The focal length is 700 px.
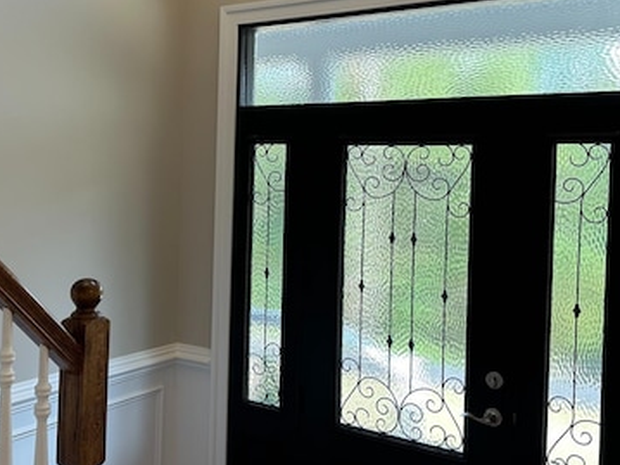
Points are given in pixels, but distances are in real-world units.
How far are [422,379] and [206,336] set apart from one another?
3.29 ft

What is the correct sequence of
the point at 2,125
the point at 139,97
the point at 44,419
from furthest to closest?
the point at 139,97 > the point at 2,125 > the point at 44,419

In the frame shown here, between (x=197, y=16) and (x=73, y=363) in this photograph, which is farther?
(x=197, y=16)

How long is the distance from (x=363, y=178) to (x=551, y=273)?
2.56 feet

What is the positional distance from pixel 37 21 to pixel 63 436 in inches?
62.3

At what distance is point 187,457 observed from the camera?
3312 mm

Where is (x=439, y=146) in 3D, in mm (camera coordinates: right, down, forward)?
(485, -331, 2731)

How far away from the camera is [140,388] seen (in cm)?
312

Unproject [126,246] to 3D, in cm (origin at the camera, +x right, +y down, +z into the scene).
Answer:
(-80, 6, 300)

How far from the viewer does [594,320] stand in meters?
2.54

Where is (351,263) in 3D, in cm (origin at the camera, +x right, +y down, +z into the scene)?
(16, 13, 295)

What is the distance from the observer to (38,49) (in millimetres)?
2518

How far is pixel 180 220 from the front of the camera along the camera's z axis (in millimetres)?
3280

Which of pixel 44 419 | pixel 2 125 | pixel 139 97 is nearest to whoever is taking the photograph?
pixel 44 419

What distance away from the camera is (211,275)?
127 inches

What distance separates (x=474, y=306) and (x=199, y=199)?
4.28ft

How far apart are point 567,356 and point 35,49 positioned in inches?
87.2

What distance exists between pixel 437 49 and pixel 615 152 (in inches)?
29.2

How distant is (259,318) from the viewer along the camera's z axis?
3172mm

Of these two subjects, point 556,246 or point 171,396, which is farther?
point 171,396

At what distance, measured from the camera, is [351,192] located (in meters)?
2.92

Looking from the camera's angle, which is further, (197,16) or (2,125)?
(197,16)

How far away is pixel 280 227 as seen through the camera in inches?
122
